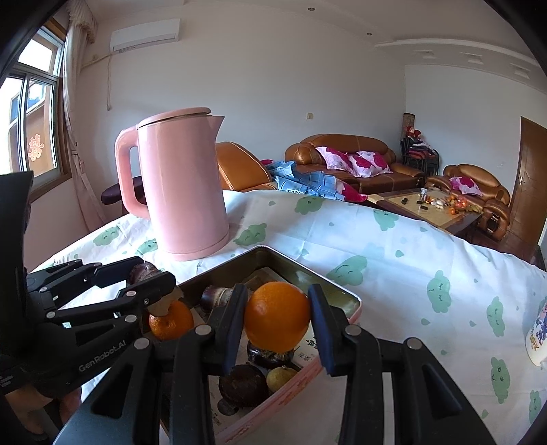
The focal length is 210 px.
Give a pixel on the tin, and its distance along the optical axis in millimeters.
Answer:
(337, 289), 202 millimeters

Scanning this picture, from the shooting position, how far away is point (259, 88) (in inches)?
82.34

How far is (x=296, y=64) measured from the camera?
209.6 cm

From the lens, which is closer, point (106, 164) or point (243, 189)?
point (243, 189)

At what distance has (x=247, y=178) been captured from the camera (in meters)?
1.201

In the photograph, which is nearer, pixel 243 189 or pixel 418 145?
pixel 243 189

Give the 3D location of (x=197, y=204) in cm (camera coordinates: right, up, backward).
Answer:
(-11.9, 4.7, -29.8)

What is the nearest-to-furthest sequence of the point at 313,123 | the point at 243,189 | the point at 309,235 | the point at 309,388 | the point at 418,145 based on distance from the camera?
the point at 309,388 → the point at 309,235 → the point at 243,189 → the point at 313,123 → the point at 418,145

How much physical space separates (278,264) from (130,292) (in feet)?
0.603

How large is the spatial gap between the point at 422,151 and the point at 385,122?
0.870 meters

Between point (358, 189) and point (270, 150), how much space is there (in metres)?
1.206

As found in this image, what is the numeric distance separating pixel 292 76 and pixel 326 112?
0.744 m

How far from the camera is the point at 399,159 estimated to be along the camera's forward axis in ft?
11.381

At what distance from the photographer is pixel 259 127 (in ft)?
7.664

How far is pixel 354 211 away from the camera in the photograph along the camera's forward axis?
330mm

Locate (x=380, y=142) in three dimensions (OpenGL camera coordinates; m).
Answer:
(1.766, 1.566, -2.976)

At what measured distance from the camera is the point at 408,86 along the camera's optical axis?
291.1 centimetres

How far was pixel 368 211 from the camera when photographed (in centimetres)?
32.3
